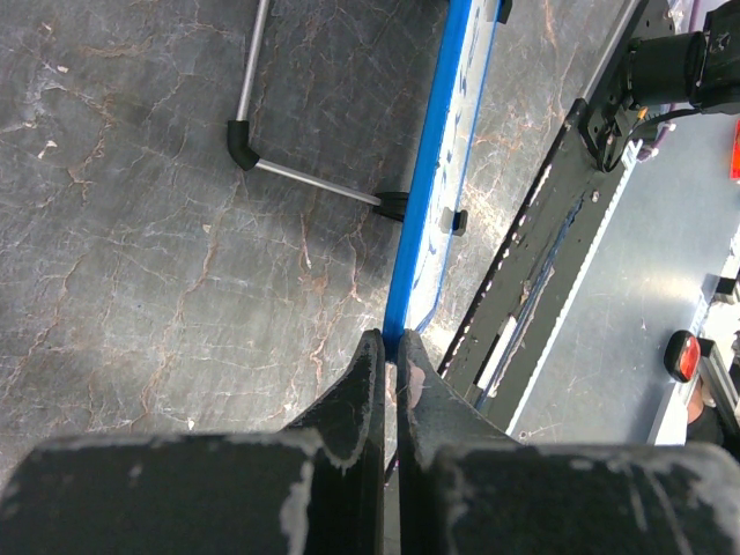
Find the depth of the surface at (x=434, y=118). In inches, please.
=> 5 inches
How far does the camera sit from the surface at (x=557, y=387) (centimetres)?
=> 51 centimetres
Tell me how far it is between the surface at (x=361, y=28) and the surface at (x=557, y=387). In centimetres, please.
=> 39 centimetres
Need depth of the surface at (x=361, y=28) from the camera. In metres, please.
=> 0.30 metres
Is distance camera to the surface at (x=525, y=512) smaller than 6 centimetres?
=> yes
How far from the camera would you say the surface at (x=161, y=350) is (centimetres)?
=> 26 centimetres
